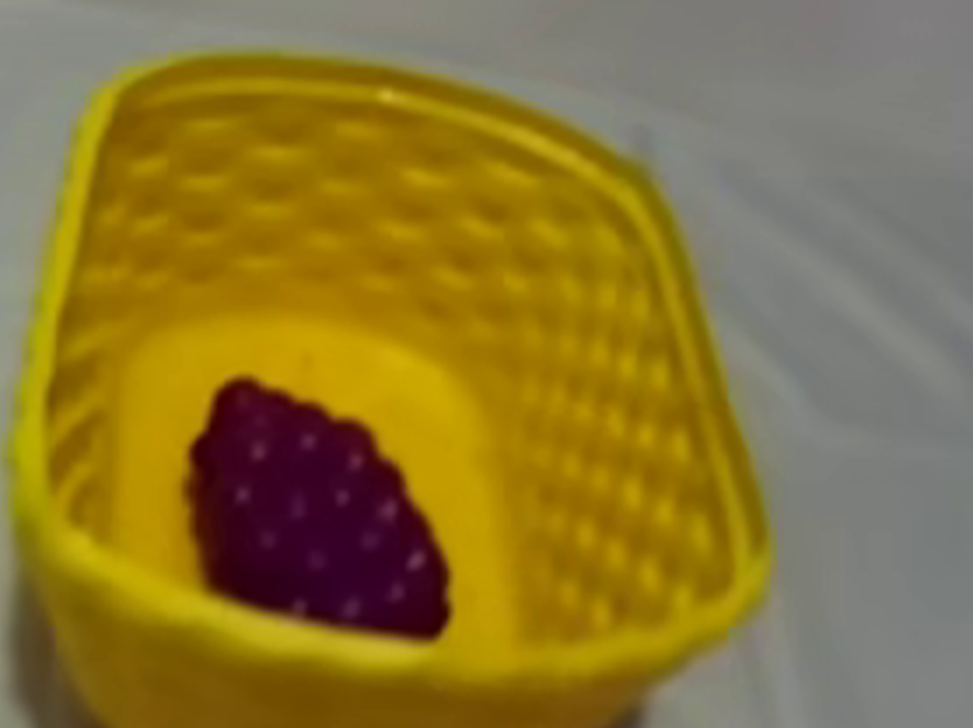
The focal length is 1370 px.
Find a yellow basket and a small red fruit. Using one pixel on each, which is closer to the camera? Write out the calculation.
Yellow basket: at (355, 236), depth ≈ 45.0 cm
Small red fruit: at (316, 540), depth ≈ 37.0 cm
Depths: 37.0 < 45.0
Answer: small red fruit
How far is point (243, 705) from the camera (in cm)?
28.7
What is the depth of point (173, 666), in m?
0.278
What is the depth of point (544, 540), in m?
0.424
